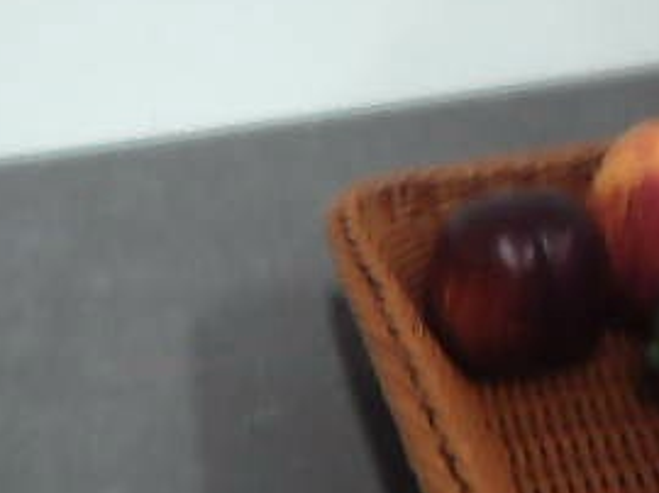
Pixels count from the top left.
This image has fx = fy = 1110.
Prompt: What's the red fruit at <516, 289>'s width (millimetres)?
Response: 60

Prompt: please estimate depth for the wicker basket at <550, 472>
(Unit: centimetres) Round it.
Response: 34

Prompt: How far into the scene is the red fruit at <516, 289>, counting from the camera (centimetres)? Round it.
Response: 36

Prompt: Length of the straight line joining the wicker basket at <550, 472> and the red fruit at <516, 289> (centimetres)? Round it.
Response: 6

